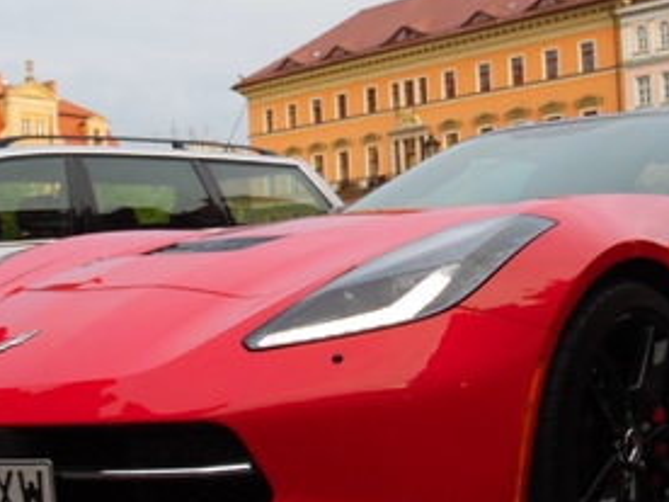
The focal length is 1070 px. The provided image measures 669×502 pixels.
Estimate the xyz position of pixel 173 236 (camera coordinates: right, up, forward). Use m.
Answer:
(-0.48, 0.05, 3.28)

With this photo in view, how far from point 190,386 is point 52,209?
3.47m

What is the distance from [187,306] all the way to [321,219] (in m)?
0.86

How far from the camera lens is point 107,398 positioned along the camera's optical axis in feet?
6.87

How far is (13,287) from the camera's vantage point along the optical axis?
2.90 metres

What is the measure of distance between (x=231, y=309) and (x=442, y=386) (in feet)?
1.61

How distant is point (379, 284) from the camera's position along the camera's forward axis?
2.19 metres

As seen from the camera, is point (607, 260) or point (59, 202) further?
point (59, 202)

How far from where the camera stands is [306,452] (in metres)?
2.01

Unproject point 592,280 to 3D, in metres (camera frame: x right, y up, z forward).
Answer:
(0.56, -0.06, 2.30)

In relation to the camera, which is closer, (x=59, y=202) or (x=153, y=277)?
(x=153, y=277)

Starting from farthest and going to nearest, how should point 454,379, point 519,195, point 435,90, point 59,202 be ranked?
point 435,90, point 59,202, point 519,195, point 454,379

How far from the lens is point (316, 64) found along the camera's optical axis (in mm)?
69657

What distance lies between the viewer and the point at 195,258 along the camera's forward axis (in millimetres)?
2729

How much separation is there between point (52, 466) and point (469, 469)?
80 cm

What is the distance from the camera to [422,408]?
6.65 ft

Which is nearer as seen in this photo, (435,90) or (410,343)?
(410,343)

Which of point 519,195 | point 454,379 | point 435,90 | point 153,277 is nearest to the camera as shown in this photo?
point 454,379

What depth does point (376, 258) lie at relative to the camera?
235 centimetres

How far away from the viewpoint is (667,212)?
2.70 m

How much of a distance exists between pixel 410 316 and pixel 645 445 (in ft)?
2.36

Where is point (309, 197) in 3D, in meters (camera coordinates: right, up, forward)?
(-0.14, 0.30, 6.10)

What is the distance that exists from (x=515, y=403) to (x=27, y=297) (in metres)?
1.28
